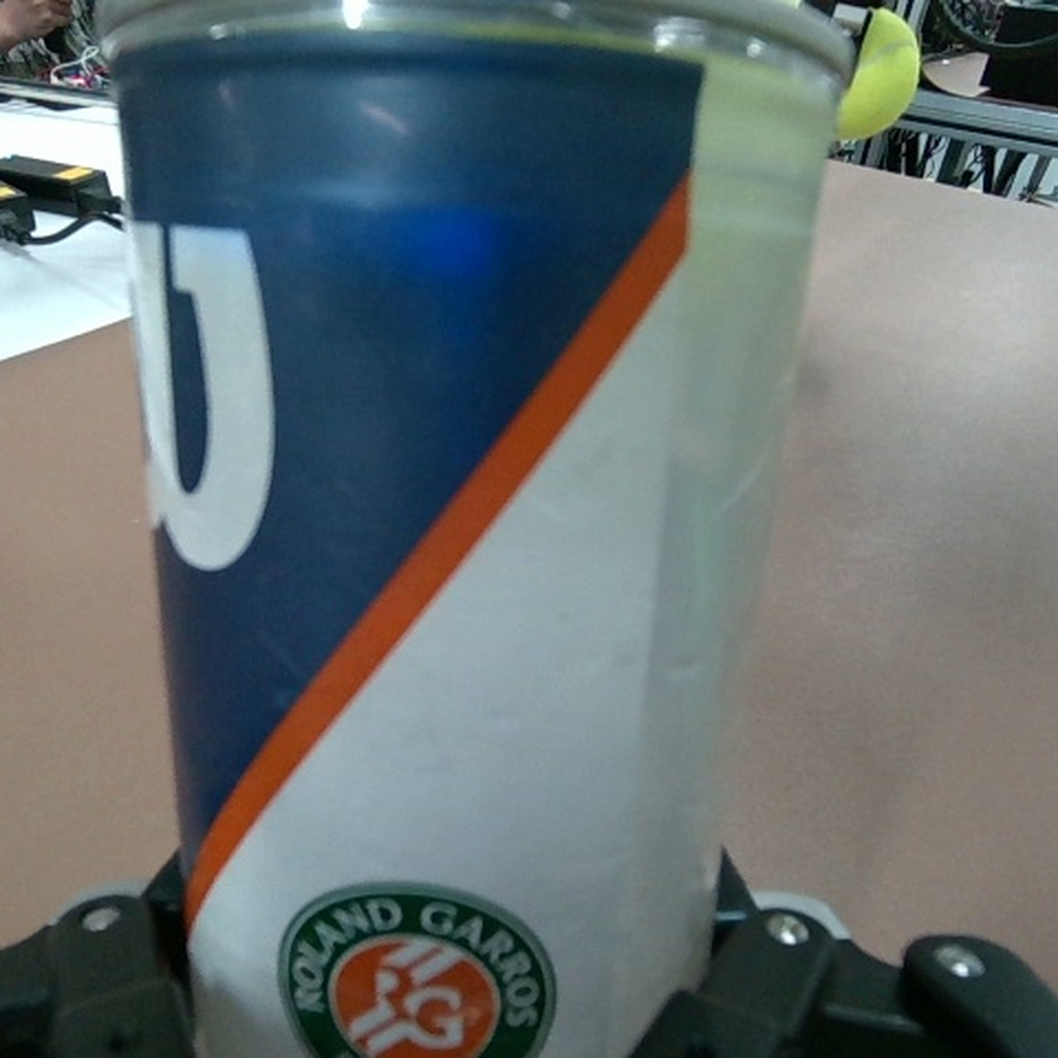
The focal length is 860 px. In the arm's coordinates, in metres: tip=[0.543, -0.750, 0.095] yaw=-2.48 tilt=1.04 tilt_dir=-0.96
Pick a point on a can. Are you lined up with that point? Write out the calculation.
Can: pixel (466, 554)
Where the gripper would land, going straight down: below the image
Gap right in the image: about 0.000 m
Gap up in the image: about -0.036 m (as if seen from straight overhead; perspective puts the point's pixel above the landing spot)
Image right, in the arm's axes = (cos(yaw), sin(yaw)) = (cos(-2.48), sin(-2.48)) = (-0.789, -0.614)
Image up, in the arm's axes = (-sin(yaw), cos(yaw)) = (0.614, -0.789)
Move = gap right * image right + gap up * image up = 0.000 * (-0.789, -0.614) + (-0.036) * (0.614, -0.789) = (-0.022, 0.028) m
Goal = tip + move = (0.543, -0.750) + (-0.022, 0.028) = (0.521, -0.722) m
Length of the move = sqrt((-0.022)^2 + 0.028^2) = 0.036 m
Lined up (within 0.02 m)? 0.036 >= 0.02, so no
